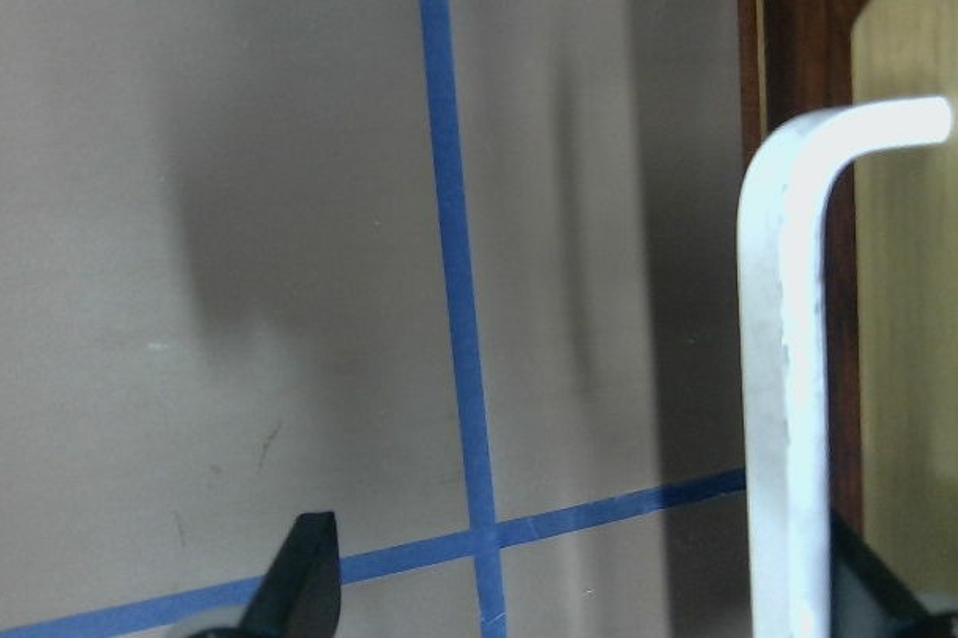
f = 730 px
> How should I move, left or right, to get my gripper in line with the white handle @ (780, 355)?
right
